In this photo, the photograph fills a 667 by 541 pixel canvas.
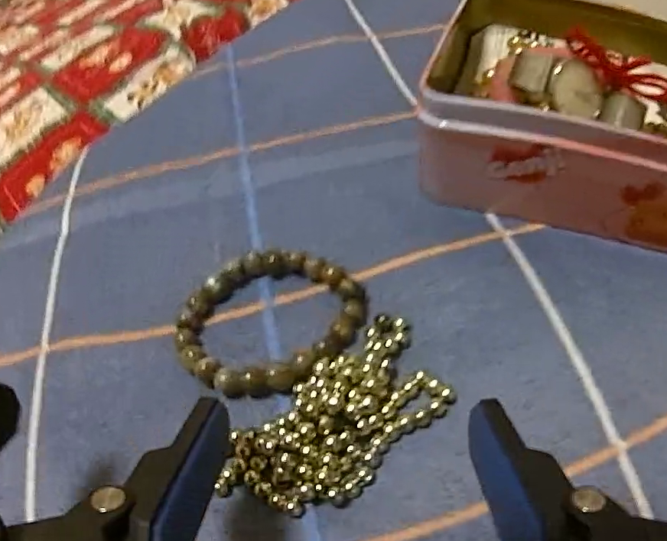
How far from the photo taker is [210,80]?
0.856ft

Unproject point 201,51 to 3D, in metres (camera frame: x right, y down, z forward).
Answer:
(-0.099, -0.165, 0.316)

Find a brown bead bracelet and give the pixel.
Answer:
[272, 331]

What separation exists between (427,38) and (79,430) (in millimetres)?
283

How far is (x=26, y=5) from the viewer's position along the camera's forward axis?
85.9cm

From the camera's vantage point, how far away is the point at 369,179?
7.70 inches

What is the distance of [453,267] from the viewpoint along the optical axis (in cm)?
16.1

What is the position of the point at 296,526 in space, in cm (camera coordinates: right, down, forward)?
(-1.0, 7.0, 11.4)

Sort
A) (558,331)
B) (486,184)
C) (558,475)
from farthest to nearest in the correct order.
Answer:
1. (486,184)
2. (558,331)
3. (558,475)

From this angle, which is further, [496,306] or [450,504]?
[496,306]

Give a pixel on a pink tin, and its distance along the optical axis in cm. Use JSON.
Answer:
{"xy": [640, 179], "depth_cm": 13.3}

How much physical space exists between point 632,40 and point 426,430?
0.254 metres

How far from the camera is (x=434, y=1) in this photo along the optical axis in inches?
11.80

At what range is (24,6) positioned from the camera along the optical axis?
86.4 cm

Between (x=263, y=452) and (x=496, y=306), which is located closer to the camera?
(x=263, y=452)

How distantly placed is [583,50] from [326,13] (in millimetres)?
194

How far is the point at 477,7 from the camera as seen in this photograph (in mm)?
236

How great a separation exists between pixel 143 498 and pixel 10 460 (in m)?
0.096

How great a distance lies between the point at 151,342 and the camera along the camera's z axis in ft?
0.516
